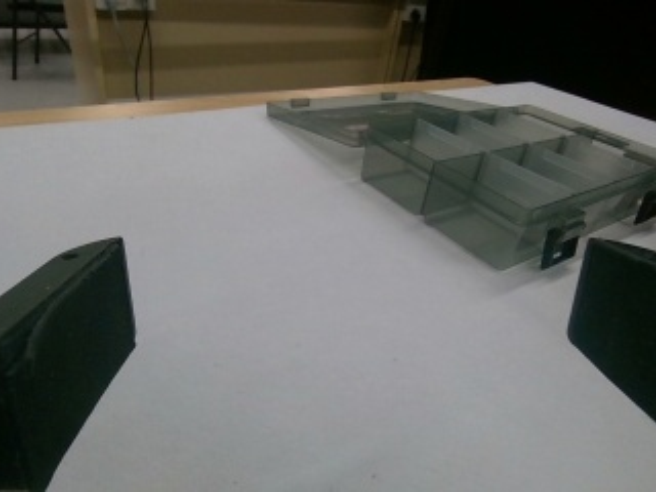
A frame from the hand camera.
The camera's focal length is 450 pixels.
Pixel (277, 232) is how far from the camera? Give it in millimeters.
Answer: 253 millimeters.
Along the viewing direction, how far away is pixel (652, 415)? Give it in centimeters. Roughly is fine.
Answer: 8 centimeters.
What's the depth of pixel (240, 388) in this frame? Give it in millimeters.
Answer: 163 millimeters.
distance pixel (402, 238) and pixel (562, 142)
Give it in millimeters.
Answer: 168 millimeters.
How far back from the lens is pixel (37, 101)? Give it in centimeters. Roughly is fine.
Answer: 223 centimeters.
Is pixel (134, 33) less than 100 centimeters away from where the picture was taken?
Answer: No.
